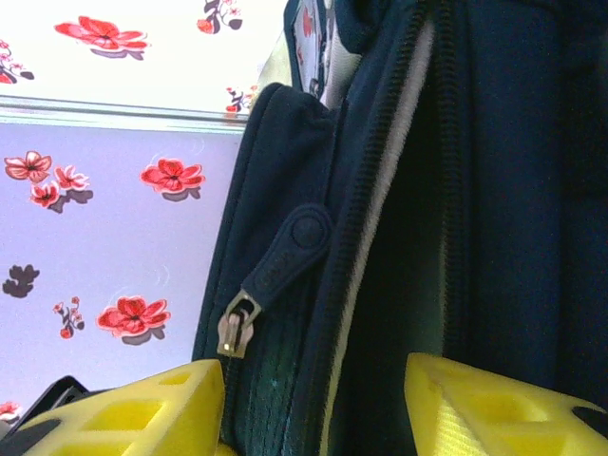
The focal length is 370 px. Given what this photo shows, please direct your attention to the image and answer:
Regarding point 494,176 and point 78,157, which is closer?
point 494,176

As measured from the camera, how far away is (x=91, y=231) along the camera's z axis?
665 millimetres

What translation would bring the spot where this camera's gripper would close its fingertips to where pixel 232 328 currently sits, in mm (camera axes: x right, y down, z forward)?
(-21, -10, 5)

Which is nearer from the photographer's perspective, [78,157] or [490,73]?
[490,73]

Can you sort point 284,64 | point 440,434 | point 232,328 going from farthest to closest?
1. point 284,64
2. point 232,328
3. point 440,434

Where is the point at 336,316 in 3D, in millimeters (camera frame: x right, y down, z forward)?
(7, 20, 83)

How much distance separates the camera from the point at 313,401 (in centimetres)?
8.5

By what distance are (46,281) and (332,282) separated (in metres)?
0.71

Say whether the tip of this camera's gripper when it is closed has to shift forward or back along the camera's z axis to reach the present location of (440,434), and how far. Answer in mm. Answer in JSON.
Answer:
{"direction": "back", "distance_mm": 23}

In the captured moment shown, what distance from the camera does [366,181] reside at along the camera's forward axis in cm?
8.1

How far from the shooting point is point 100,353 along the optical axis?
2.098 feet

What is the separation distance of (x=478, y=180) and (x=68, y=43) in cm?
62.5

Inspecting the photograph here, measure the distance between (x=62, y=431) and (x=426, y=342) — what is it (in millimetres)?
84

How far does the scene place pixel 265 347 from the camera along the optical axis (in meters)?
0.10

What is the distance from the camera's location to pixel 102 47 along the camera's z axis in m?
0.53

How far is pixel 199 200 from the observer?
0.74 m

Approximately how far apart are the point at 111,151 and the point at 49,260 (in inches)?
8.84

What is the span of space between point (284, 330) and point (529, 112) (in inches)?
3.11

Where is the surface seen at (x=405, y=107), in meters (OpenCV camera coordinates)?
(0.022, -0.027, 0.082)

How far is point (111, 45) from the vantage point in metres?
0.53

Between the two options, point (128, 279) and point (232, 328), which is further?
point (128, 279)

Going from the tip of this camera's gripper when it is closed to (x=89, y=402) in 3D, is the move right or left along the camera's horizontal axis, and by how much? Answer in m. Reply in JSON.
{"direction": "left", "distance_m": 0.043}

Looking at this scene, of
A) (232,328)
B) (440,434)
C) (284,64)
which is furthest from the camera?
(284,64)

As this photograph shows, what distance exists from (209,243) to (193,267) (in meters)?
0.06

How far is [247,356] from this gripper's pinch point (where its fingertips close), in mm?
19

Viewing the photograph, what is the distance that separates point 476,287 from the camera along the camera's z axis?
0.09 m

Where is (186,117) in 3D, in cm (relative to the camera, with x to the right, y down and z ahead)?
(-24.1, -22.4, 74.1)
